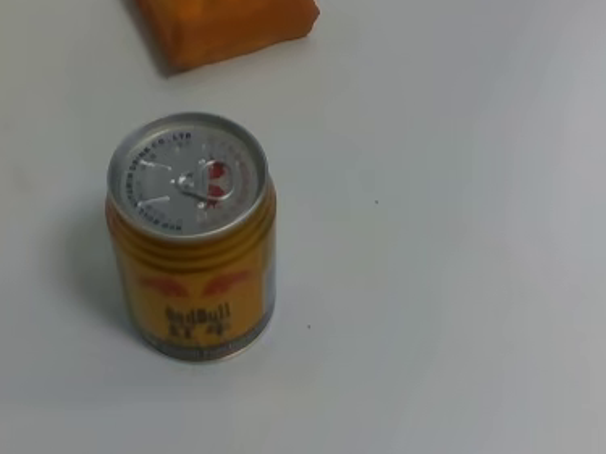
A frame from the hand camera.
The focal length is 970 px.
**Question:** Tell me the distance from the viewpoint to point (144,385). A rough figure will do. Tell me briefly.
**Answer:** Relative to the camera, point (144,385) sits at a depth of 0.40 meters.

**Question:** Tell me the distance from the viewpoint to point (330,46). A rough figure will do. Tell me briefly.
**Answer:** Relative to the camera, point (330,46) sits at a depth of 0.53 meters.

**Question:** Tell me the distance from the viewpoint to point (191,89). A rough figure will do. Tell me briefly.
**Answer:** Relative to the camera, point (191,89) sits at a depth of 0.50 meters.

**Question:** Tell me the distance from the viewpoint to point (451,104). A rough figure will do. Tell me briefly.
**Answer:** Relative to the camera, point (451,104) sits at a depth of 0.51 meters.

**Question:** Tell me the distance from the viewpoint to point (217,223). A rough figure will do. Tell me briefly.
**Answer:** Relative to the camera, point (217,223) sits at a depth of 0.35 meters.

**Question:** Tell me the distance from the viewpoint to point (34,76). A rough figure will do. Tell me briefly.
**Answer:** Relative to the camera, point (34,76) sits at a depth of 0.50 meters.

